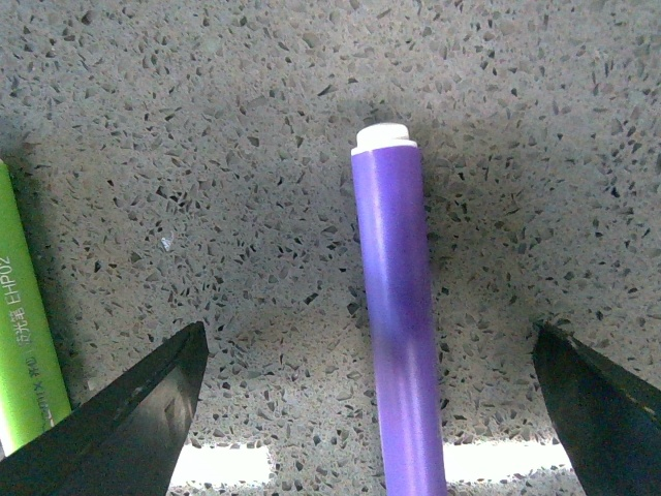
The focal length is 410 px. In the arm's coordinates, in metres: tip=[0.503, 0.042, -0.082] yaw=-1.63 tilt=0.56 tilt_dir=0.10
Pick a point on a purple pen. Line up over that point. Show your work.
Purple pen: at (386, 162)
Where the gripper would land: (366, 340)
Offset right in the image ≈ 0.004 m
Offset up in the image ≈ 0.041 m
Image right, in the arm's axes = (cos(yaw), sin(yaw)) = (cos(-1.63), sin(-1.63)) = (-0.059, -0.998)
Image up, in the arm's axes = (-sin(yaw), cos(yaw)) = (0.998, -0.059)
Move = offset right * image right + offset up * image up = 0.004 * (-0.059, -0.998) + 0.041 * (0.998, -0.059) = (0.041, -0.006) m
Target = tip + move = (0.503, 0.042) + (0.041, -0.006) = (0.544, 0.036) m
Distance to move = sqrt(0.041^2 + (-0.006)^2) = 0.041 m
Lined up before the move (within 0.02 m)? 0.041 >= 0.02, so no
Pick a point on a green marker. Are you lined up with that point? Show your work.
Green marker: at (33, 392)
Where the gripper would land: (366, 340)
Offset right in the image ≈ -0.083 m
Offset up in the image ≈ -0.015 m
Image right, in the arm's axes = (cos(yaw), sin(yaw)) = (cos(-1.63), sin(-1.63)) = (-0.059, -0.998)
Image up, in the arm's axes = (-sin(yaw), cos(yaw)) = (0.998, -0.059)
Move = offset right * image right + offset up * image up = -0.083 * (-0.059, -0.998) + (-0.015) * (0.998, -0.059) = (-0.010, 0.084) m
Target = tip + move = (0.503, 0.042) + (-0.010, 0.084) = (0.493, 0.126) m
Distance to move = sqrt((-0.010)^2 + 0.084^2) = 0.085 m
Lined up (within 0.02 m)? 0.085 >= 0.02, so no
